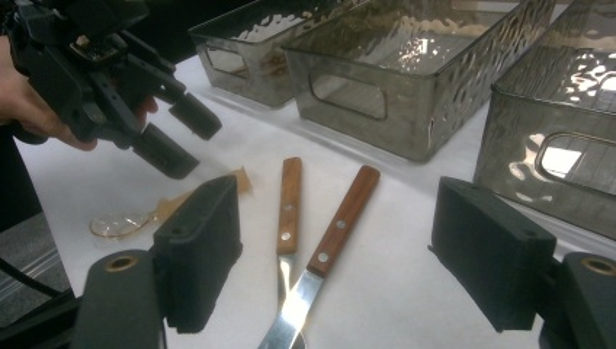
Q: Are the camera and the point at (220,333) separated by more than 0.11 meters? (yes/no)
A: yes
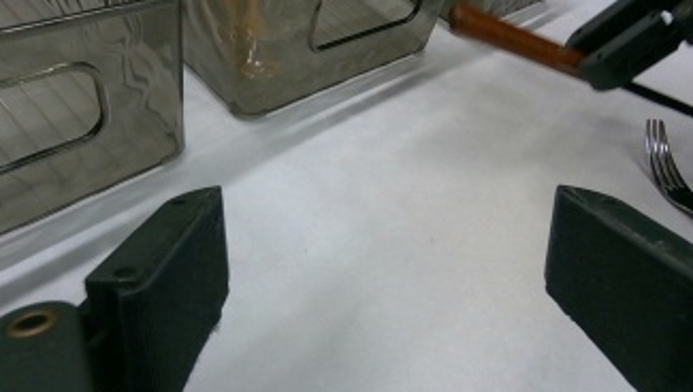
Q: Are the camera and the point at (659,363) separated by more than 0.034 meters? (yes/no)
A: yes
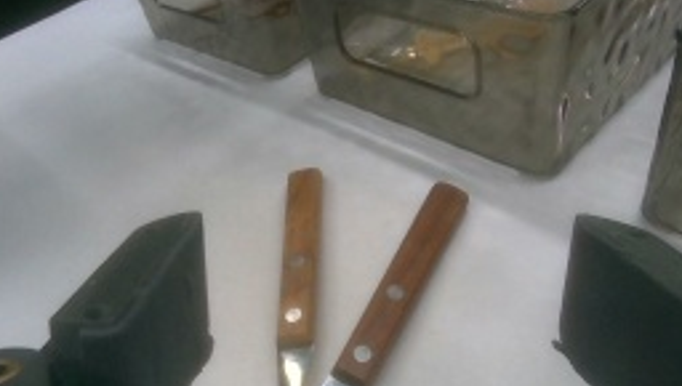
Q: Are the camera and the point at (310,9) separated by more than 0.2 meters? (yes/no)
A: yes
